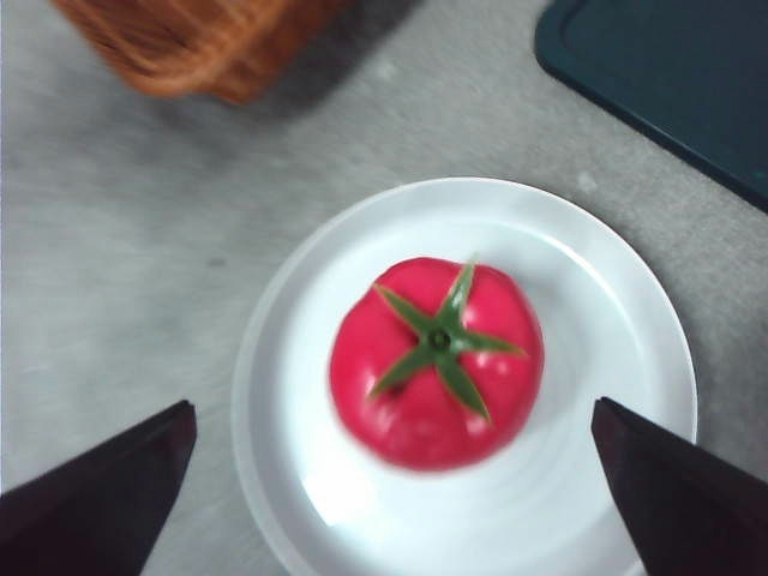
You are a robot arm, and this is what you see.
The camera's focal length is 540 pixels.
After the wrist spins the camera 180 degrees about its viewing axis, where does the basket located at (225, 48) appear, left or right? -> Right
Would the test x > width / 2 evaluate to true for the basket located at (225, 48)? -> No
Bucketing x into two bins where bin 0 is the right half, which does the part of the plate located at (529, 510) fall in, column 0 or column 1? -> Column 0
